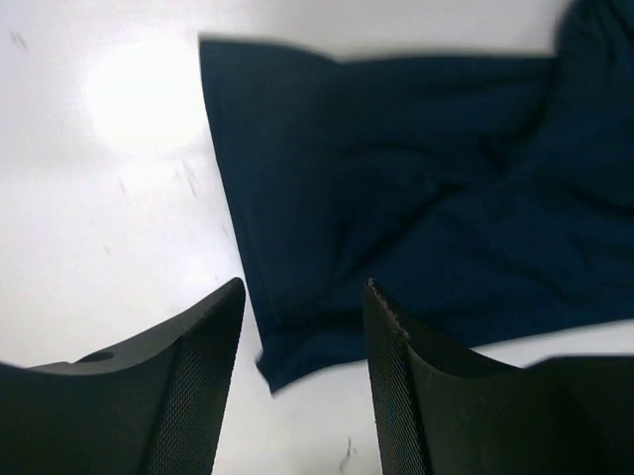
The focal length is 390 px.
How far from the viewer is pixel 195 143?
8.39 inches

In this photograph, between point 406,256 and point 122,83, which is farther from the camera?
point 406,256

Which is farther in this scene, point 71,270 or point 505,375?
point 71,270

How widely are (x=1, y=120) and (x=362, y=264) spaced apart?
0.704 ft

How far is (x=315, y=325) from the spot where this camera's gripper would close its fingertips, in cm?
12.3

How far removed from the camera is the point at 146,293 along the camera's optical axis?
250 millimetres

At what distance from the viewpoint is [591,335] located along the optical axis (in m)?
0.293

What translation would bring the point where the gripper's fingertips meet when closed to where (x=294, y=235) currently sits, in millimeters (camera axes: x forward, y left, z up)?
(90, 8, 20)

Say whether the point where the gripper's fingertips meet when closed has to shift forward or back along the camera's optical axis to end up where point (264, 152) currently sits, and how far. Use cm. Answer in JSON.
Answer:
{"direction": "forward", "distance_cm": 6.8}

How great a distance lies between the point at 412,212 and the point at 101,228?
0.613 feet

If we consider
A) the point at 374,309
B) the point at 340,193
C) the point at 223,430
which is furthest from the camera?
the point at 223,430

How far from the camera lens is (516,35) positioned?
0.201m

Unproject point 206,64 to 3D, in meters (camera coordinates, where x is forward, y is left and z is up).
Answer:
(0.197, 0.056, 0.090)

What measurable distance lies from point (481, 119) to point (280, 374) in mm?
211

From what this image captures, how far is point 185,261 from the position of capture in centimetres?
24.3

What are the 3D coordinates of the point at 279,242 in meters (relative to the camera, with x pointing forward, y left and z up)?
(0.241, 0.023, -0.001)

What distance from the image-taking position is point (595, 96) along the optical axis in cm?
20.6

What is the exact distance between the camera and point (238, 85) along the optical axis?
202mm

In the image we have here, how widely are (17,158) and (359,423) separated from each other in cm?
29.5

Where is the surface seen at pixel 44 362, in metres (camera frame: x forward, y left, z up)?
(0.267, 0.189, -0.084)

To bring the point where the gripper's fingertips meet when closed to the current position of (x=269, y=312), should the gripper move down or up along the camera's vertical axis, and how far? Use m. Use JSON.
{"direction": "down", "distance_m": 0.031}

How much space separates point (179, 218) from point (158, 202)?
0.015 metres

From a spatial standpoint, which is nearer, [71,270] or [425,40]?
[425,40]

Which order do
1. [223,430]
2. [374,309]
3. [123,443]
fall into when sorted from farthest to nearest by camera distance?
[223,430] → [374,309] → [123,443]

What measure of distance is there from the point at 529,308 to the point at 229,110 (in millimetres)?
235

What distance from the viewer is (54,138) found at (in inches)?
8.11

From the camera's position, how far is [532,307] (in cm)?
26.8
